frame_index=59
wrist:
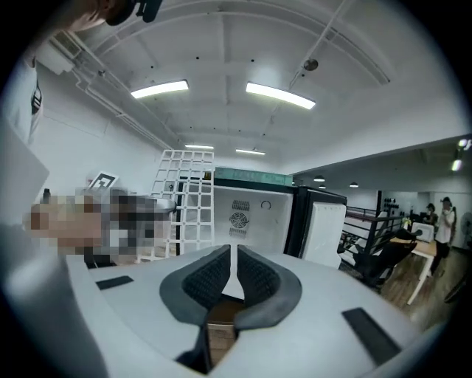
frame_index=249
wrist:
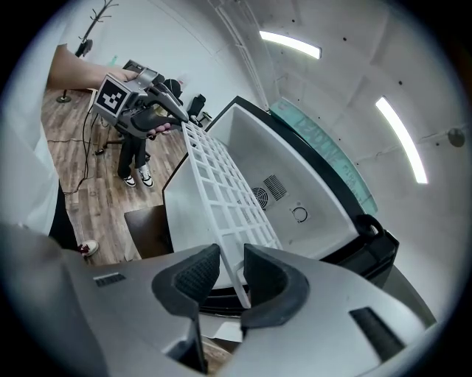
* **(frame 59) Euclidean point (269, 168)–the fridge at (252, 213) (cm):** 521
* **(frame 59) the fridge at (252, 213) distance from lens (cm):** 53
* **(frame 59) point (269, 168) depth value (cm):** 532
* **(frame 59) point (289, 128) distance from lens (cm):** 347
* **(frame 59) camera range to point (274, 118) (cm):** 318
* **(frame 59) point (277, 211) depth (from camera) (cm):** 49
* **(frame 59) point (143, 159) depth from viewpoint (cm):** 328
